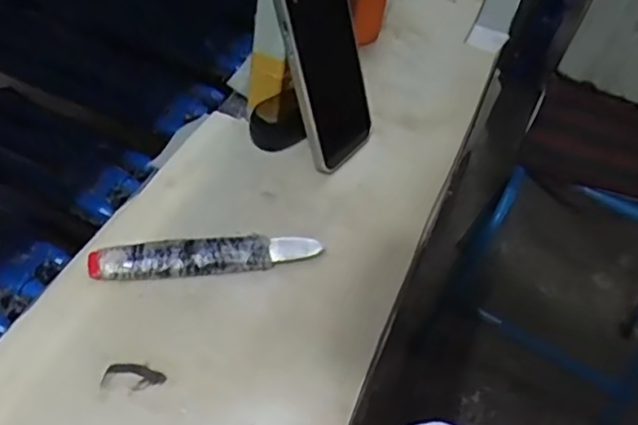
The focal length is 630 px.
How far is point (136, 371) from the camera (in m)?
0.385
